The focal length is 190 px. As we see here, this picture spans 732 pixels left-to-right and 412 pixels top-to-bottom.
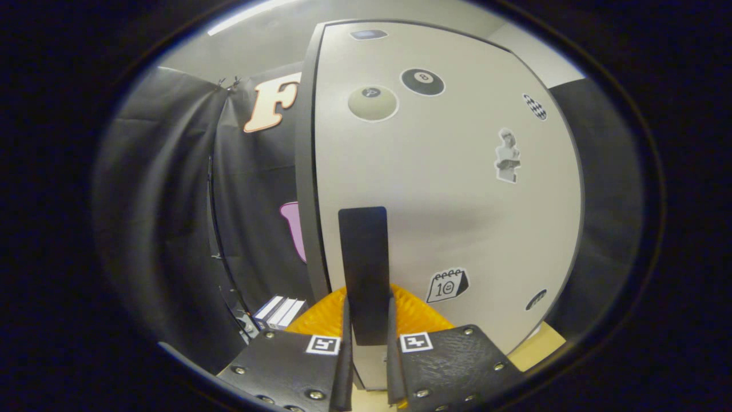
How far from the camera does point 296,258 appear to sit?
663mm

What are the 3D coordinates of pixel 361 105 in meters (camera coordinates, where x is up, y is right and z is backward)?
(0.109, -0.008, -0.140)

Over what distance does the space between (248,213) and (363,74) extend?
0.730m

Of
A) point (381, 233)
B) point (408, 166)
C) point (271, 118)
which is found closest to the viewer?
point (381, 233)

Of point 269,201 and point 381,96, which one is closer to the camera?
point 381,96

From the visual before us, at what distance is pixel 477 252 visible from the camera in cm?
15.3

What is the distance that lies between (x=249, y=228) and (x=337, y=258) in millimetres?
693

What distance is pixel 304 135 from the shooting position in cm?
14.1

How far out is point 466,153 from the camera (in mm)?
141

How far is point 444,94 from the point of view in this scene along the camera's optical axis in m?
0.135

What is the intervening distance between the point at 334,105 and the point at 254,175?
0.657m

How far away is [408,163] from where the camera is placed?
0.473 ft

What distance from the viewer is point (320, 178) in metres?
0.145

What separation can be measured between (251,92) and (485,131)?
982mm

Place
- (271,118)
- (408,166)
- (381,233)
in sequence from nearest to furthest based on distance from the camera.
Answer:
1. (381,233)
2. (408,166)
3. (271,118)

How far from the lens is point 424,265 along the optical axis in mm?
155

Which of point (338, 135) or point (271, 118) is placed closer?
point (338, 135)

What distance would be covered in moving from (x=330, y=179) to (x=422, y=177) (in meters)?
0.074

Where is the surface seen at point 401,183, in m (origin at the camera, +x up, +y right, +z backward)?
(0.027, 0.024, -0.146)

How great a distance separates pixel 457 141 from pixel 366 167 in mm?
85

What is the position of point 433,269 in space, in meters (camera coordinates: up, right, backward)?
(-0.058, 0.056, -0.155)

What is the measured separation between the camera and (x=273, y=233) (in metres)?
0.658

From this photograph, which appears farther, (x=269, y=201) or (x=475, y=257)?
(x=269, y=201)
